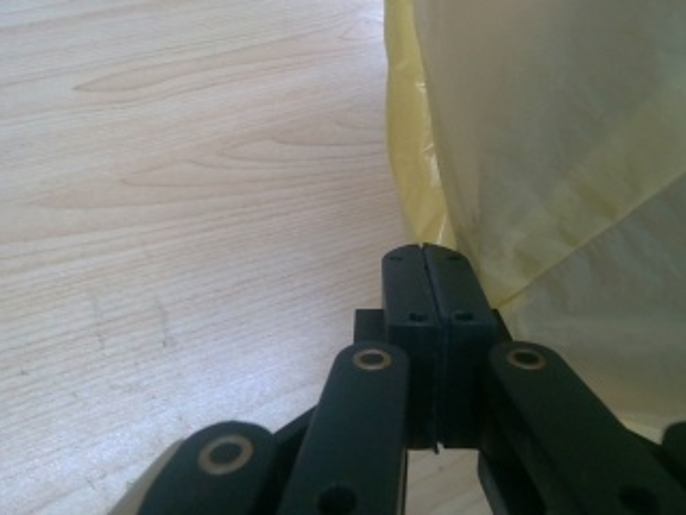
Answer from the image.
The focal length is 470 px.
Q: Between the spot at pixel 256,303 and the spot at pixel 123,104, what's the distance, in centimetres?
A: around 11.2 cm
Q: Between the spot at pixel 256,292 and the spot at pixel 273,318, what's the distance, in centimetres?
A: around 1.2 cm
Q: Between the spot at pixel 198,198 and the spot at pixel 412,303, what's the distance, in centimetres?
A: around 12.8 cm
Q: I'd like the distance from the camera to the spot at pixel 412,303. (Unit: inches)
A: around 3.6 in
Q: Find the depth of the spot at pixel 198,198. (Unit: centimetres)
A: around 19.1 cm
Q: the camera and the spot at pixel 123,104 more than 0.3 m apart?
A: no
